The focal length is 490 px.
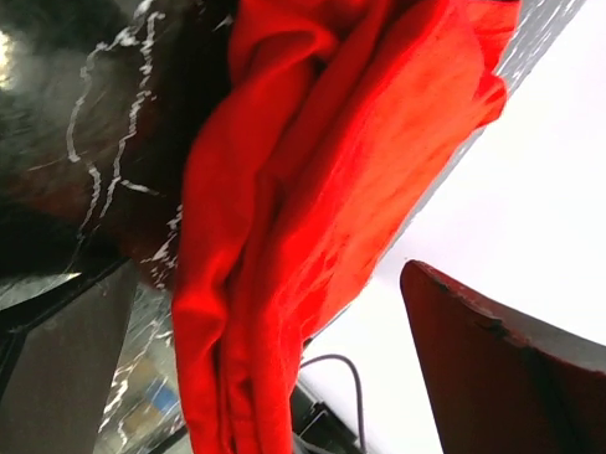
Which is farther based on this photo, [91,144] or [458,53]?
[458,53]

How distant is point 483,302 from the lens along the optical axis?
10.6 centimetres

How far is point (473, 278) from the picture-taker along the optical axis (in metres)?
0.77

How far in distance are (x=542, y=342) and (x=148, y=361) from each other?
19.5 centimetres

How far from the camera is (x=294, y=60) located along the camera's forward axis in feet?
0.32

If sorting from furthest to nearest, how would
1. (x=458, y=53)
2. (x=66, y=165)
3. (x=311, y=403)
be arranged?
1. (x=311, y=403)
2. (x=458, y=53)
3. (x=66, y=165)

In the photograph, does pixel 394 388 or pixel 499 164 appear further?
pixel 394 388

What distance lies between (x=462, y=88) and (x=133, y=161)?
143 millimetres

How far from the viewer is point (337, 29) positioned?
10.2 cm

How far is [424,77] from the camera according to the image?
0.16m

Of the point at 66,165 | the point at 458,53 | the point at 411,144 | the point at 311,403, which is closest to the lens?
the point at 66,165

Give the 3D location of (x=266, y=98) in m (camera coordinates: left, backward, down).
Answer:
(0.008, -0.103, -0.028)

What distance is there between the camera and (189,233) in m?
0.12

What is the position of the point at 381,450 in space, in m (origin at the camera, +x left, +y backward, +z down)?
(-0.144, -0.921, 0.414)

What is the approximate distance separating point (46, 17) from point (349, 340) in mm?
889

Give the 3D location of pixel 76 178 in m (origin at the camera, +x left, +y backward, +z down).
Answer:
(0.052, -0.106, -0.011)

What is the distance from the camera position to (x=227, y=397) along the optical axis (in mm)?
149

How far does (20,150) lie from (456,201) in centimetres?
72.2

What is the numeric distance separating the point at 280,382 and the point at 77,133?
0.09m

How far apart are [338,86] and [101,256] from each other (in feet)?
0.27

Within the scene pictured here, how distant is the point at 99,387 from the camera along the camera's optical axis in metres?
0.12

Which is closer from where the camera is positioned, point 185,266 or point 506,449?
point 506,449

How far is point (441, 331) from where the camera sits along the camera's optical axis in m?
0.12
